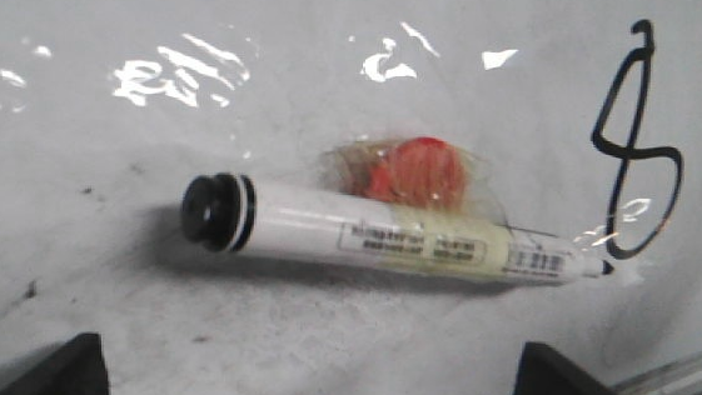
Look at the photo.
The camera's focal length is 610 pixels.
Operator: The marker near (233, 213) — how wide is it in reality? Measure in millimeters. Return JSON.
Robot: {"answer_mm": 14}
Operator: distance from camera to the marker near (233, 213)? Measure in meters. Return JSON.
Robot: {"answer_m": 0.112}
